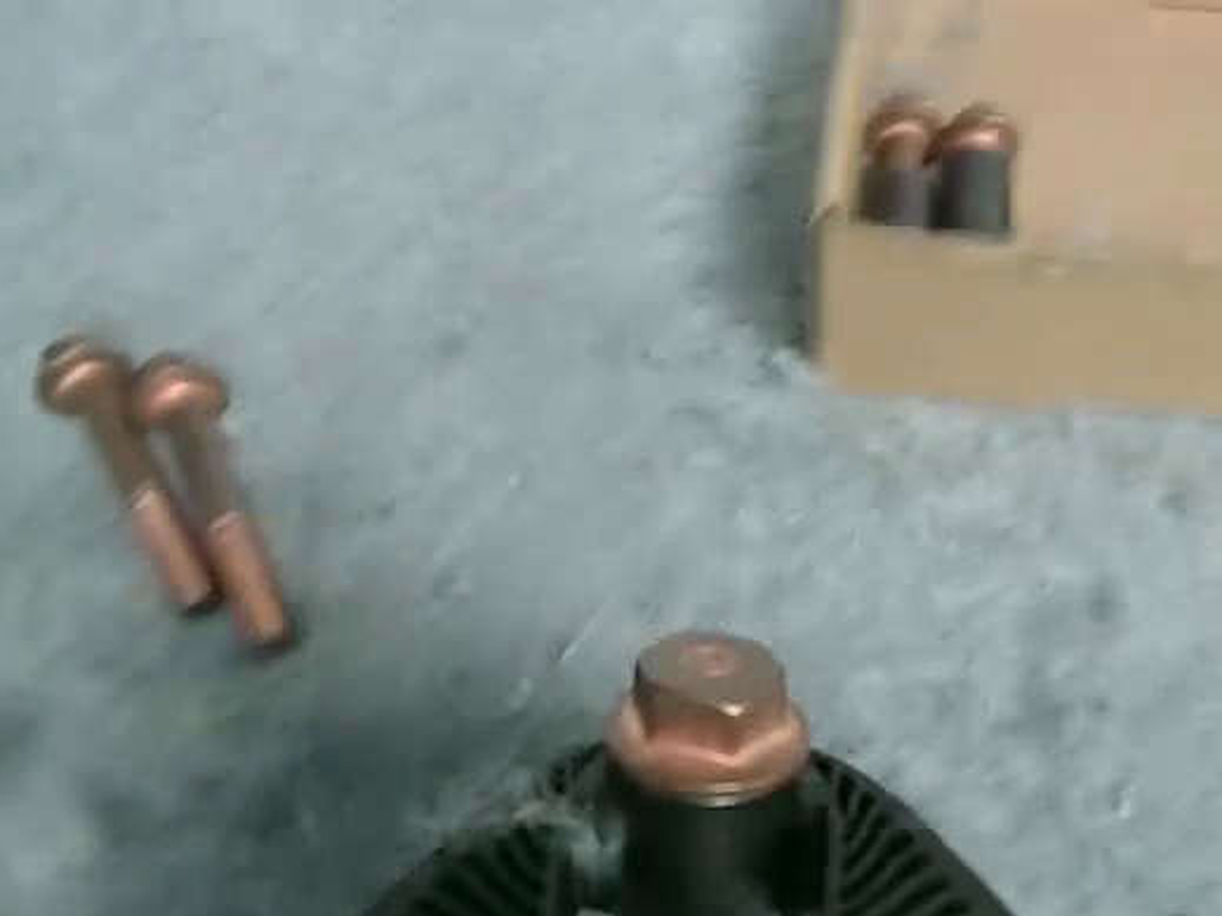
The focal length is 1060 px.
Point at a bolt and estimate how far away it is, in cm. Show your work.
Position in the image: (83, 377)
Edge pixels: (57, 342), (210, 574)
Span in pixels = √((210 - 57)² + (574 - 342)²) = 278 px
Real span ≈ 6.1 cm
Depth = focal length · real span / span in pixels = 1060 · 6.1 / 278 = 23.3 cm
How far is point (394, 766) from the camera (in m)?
0.206
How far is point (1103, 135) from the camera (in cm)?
31.5
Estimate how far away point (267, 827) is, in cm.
19.9
